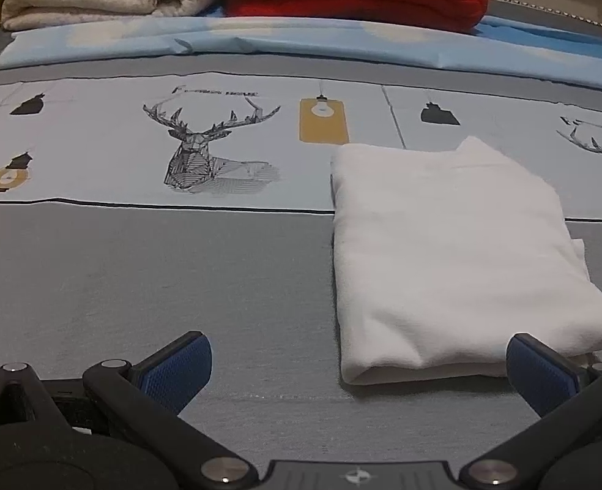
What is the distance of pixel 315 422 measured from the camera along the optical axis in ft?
0.932

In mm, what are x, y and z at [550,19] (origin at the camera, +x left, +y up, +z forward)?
(-765, 711, 1147)

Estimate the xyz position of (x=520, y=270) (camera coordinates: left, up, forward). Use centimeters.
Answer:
(-16.7, -2.1, 32.1)

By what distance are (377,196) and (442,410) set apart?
190 millimetres

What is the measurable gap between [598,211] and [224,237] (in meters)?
0.430

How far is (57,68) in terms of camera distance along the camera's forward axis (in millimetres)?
694

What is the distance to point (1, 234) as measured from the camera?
397mm

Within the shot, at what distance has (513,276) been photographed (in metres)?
0.316

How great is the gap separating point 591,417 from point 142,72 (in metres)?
0.752

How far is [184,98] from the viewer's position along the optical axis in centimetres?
60.7

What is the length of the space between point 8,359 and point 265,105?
0.448 metres

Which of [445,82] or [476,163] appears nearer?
[476,163]

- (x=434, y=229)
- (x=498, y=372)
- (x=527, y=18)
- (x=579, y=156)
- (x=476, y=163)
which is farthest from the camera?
(x=527, y=18)

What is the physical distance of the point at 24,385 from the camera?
0.082 meters

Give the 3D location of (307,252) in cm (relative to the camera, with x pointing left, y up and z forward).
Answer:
(-0.5, -0.7, 40.1)

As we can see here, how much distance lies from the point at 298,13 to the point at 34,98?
1.810 ft

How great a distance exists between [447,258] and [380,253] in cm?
5.2

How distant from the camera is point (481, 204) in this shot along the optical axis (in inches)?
15.17

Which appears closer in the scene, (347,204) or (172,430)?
(172,430)

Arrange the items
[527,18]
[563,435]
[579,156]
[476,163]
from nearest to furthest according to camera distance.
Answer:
[563,435], [476,163], [579,156], [527,18]

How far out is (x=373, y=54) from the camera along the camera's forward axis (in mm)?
747

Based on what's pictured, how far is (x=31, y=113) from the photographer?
574 mm
